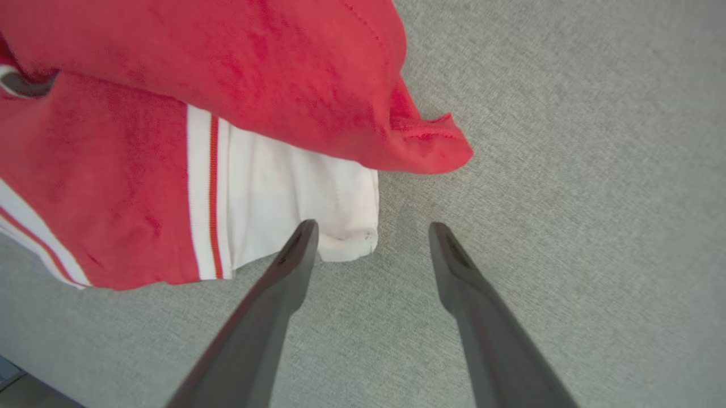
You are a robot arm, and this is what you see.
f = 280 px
estimated depth of pixel (269, 150):
130mm
pixel (498, 69) depth (from camera):
129mm
depth to pixel (281, 215):
135mm
pixel (68, 373) depth estimate:
152mm
pixel (381, 239) depth:
140mm
pixel (430, 178) camera range:
135mm
pixel (539, 92) depth:
132mm
